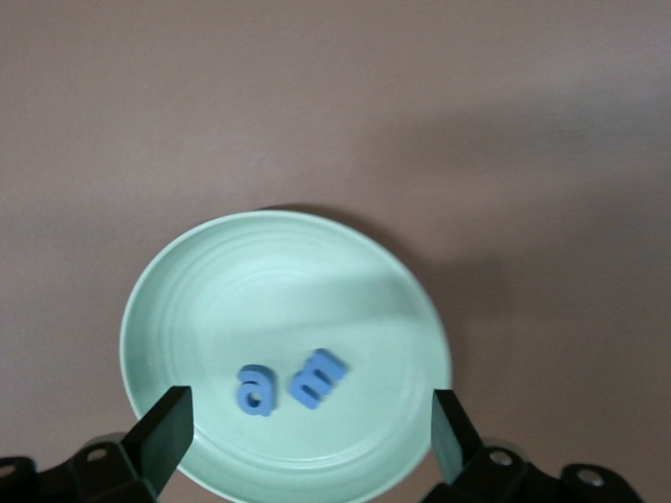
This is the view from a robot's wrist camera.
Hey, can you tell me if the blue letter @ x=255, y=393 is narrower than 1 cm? no
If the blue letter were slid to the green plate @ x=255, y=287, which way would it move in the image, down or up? up
